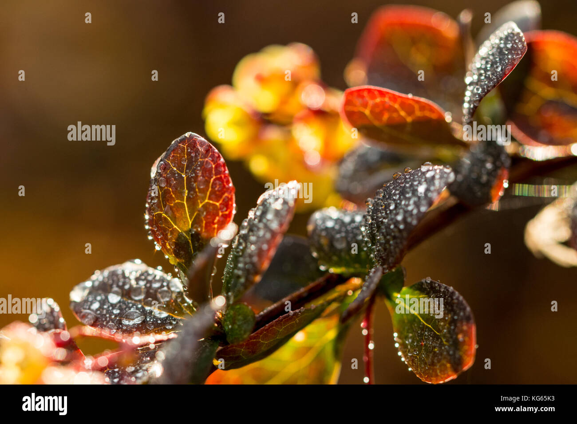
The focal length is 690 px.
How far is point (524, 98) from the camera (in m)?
0.11
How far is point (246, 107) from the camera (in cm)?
12.5
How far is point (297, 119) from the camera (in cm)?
12.5
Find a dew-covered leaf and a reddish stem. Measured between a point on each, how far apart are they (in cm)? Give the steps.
Dew-covered leaf: at (188, 198), depth ≈ 8.3 cm
Reddish stem: at (369, 342), depth ≈ 9.0 cm
Difference across the image ≈ 2.9 cm
Depth difference = 9.0 − 8.3 = 0.7 cm
Total distance = √(difference across the image² + depth difference²) = √(2.9² + 0.7²) = 3.0 cm
